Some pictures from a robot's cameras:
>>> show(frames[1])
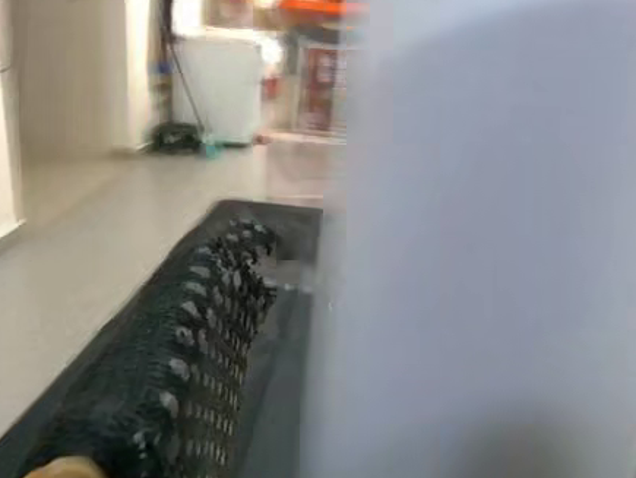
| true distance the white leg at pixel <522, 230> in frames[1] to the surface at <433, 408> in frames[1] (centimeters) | 2.1 |
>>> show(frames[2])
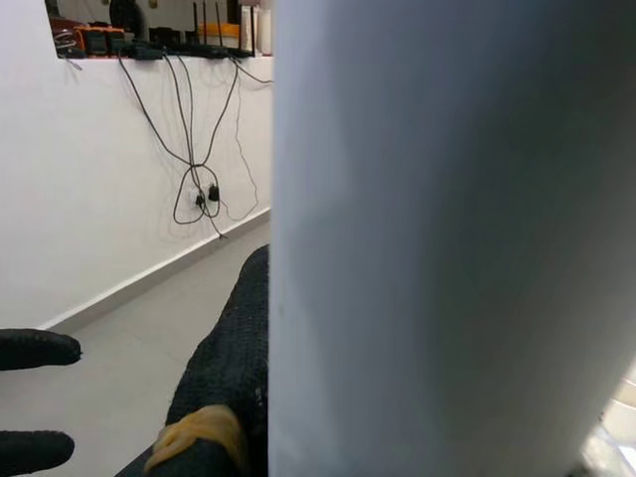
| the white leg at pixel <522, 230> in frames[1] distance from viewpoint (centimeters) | 5.7 |
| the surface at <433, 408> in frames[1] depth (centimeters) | 6.2 |
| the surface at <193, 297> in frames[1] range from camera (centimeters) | 7.1 |
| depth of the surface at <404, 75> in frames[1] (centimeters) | 5.8 |
